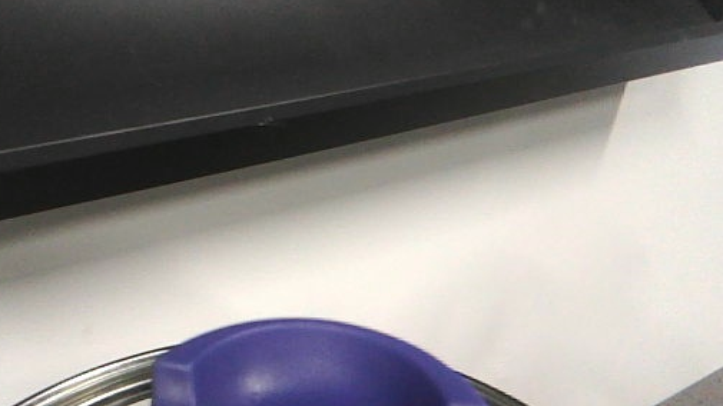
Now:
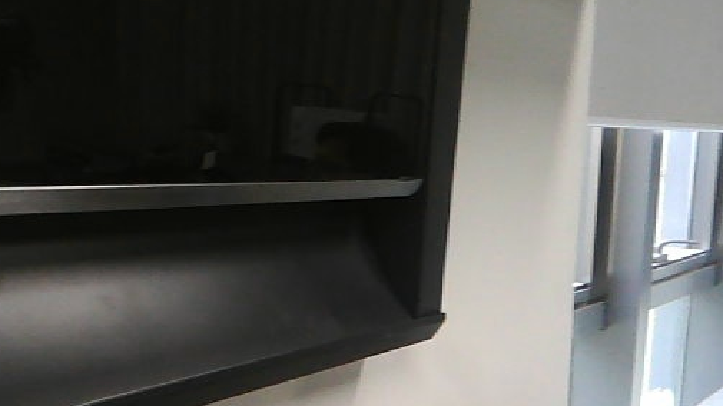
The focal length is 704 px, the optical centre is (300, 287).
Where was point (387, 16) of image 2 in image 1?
out of view
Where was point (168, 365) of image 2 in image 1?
[388, 60]
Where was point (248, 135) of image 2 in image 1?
out of view
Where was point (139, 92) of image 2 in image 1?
out of view
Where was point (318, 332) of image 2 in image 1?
[586, 32]
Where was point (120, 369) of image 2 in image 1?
[327, 61]
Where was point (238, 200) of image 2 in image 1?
out of view
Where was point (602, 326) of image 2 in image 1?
out of view
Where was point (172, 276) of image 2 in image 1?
out of view
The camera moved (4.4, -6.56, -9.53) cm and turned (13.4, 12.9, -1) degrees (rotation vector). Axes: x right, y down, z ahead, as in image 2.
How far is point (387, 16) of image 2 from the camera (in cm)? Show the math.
Same point in image 1: out of view, so can't triangulate
Depth by eye ≈ 50.5 cm
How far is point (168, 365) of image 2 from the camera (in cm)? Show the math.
Same point in image 1: (388, 60)
Lens distortion: small
With the camera's turn undone = (388, 60) rotated by (-13.4, -12.9, 1) degrees = (230, 233)
Shift in y = 233 - 365 = -132 px
Pixels from centre = 233 - 287 = -54 px
Depth = (focal length * move down - pixels from centre * move ahead) / shift = (704 * (-6.56) - (-54) * (-9.53)) / (-132) = (-4618.24 - 514.62) / (-132) = -5132.86 / (-132) = 38.9 cm
